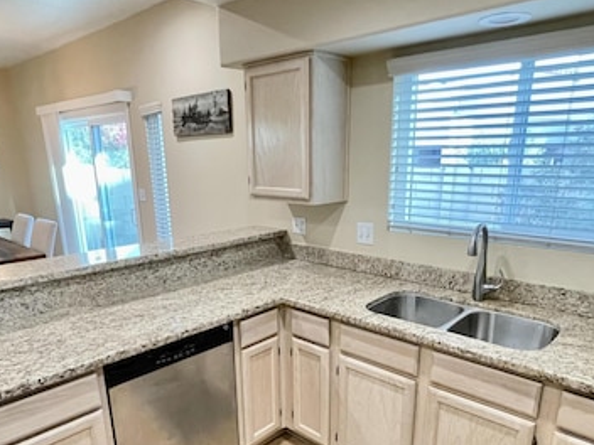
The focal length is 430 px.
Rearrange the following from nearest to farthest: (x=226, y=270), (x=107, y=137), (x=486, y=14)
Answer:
(x=486, y=14) < (x=226, y=270) < (x=107, y=137)

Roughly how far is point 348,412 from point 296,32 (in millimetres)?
1813

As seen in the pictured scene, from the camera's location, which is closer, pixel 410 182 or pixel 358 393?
pixel 358 393

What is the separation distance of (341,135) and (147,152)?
2.09 metres

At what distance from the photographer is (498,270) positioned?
1992 millimetres

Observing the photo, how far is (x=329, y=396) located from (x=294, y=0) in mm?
1883

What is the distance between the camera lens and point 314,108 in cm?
230

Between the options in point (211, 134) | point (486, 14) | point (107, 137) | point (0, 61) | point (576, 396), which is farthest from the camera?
point (0, 61)

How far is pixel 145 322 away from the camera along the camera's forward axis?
1797 millimetres

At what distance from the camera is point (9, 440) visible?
1.28 m

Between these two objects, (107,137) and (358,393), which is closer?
(358,393)

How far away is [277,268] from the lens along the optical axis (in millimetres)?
2647

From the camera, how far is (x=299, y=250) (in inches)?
110

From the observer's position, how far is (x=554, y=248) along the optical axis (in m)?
1.86

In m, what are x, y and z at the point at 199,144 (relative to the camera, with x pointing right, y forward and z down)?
(-0.72, 3.37, -0.54)

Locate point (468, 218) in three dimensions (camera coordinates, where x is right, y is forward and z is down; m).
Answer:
(0.83, 2.12, 0.00)

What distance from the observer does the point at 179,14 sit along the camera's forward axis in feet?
11.1

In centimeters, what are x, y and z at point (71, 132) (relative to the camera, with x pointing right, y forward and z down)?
(-241, 491, -91)

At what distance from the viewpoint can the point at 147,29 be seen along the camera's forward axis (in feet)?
12.0

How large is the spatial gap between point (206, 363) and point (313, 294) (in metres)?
0.62

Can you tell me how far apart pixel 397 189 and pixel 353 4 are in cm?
87

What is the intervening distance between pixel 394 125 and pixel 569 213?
93 cm

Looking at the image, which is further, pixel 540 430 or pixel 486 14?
pixel 486 14
